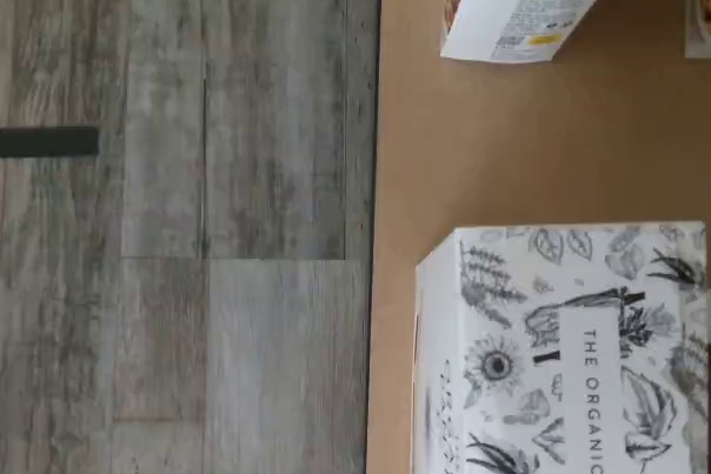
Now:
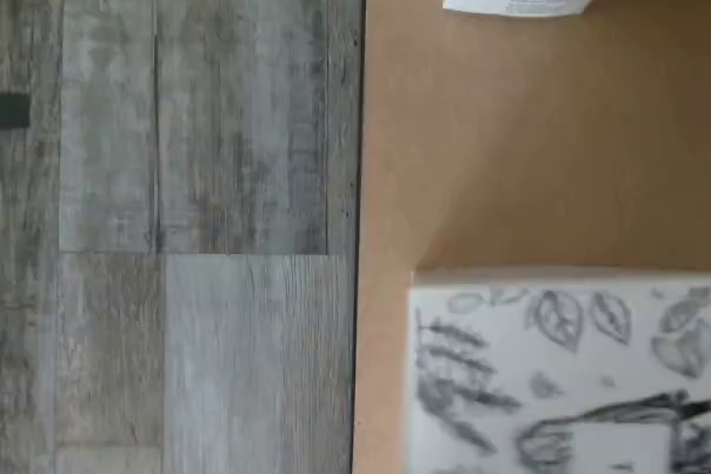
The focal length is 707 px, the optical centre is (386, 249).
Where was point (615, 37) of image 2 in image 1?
[577, 79]
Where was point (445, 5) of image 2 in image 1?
[442, 54]
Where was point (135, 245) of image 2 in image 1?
[185, 252]
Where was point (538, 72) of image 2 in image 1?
[517, 106]
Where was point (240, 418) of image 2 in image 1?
[270, 398]
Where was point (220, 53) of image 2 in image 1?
[257, 94]
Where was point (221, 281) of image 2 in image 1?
[256, 282]
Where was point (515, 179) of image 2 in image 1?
[499, 190]
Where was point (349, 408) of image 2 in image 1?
[362, 391]
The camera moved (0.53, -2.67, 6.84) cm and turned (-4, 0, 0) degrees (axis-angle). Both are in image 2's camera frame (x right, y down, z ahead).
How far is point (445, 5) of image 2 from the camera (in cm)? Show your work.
In image 1: (442, 54)
Lens distortion: small
Corrected for the turn = (442, 54) rotated by (4, 0, 0) degrees = (443, 0)
Disparity in y = 0 - 5 = -5 px, too small to triangulate
Estimated depth: about 28.8 cm
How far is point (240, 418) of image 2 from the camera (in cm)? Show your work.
In image 1: (270, 398)
Lens distortion: small
Corrected for the turn = (270, 398) rotated by (4, 0, 0) degrees = (271, 347)
Disparity in y = 347 - 418 = -71 px
Pixels from centre = 347 - 249 = 98 px
Depth = (focal length * move down - pixels from centre * move ahead) / disparity = (707 * (-2.67) - 98 * 6.84) / (-71) = (-1887.69 - 670.32) / (-71) = -2558.01 / (-71) = 36.0 cm
